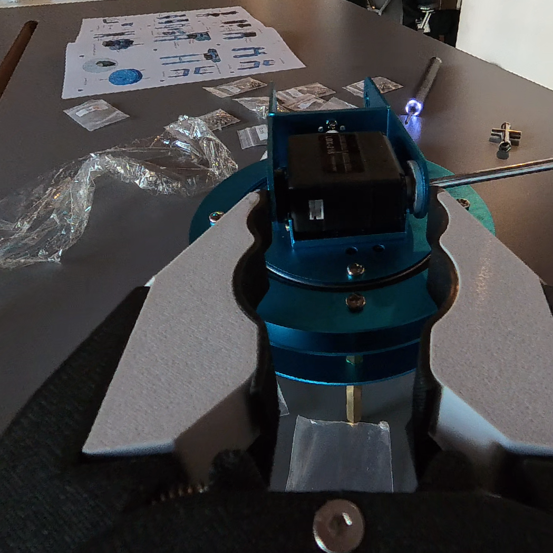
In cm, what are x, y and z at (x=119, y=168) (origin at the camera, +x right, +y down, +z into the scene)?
(-10.8, -8.0, 32.4)

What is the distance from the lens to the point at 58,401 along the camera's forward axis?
7.9 cm

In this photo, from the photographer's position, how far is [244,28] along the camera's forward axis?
69.2 centimetres

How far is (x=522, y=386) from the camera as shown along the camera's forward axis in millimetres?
66

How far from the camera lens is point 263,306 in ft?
0.466

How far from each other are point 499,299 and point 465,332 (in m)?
0.013

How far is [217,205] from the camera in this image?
184 millimetres

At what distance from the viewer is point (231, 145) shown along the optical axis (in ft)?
1.270

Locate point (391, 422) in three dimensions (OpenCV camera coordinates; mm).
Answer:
(51, 61, 183)

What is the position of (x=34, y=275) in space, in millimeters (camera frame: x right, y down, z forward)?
(-138, -3, 283)

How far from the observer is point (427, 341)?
77 mm

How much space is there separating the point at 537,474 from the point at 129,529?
0.053 m

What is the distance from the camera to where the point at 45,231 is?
0.991 ft

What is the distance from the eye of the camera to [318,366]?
0.482 feet
